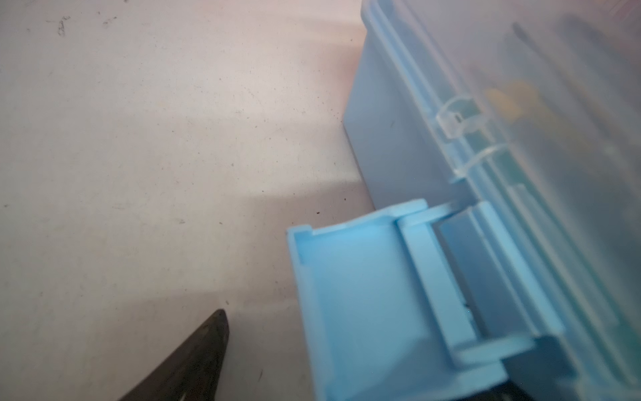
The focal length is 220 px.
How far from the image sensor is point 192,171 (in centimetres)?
12.8

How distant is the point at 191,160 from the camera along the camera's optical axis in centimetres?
13.1

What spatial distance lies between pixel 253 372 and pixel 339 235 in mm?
71

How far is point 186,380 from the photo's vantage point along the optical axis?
0.221 ft

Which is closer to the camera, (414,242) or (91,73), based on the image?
(414,242)

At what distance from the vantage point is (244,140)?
14.4cm

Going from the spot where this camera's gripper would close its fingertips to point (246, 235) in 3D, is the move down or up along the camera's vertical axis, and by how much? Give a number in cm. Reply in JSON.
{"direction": "up", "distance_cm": 3.2}

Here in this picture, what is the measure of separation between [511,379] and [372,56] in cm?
13.2

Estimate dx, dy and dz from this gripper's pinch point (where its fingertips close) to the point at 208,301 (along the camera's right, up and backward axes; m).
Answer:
(-0.052, 0.006, -0.008)

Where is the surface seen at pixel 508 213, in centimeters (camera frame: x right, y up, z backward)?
(5.0, -0.4, -6.0)

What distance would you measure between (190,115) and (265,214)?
8.1cm

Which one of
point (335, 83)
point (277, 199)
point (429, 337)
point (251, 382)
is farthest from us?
point (335, 83)

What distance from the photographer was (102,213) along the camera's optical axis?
0.109m

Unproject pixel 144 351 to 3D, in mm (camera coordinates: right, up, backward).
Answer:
(-72, -58, -90)

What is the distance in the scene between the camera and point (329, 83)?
0.612 feet

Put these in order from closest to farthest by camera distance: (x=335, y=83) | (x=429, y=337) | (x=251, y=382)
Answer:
(x=429, y=337) → (x=251, y=382) → (x=335, y=83)

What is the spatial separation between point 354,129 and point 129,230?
0.134 metres

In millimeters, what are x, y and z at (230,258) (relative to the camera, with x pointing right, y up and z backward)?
(-46, -29, -112)

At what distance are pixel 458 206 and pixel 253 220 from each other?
9.6 cm

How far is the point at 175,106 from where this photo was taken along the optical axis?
0.146 meters

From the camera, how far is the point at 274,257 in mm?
117

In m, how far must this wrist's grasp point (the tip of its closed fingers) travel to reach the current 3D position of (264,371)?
0.030

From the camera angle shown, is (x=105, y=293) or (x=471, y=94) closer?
(x=471, y=94)

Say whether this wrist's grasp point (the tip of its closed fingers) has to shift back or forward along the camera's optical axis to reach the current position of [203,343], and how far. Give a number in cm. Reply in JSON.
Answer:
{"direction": "back", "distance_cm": 1.8}

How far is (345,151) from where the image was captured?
157 millimetres

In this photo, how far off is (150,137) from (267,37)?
0.430ft
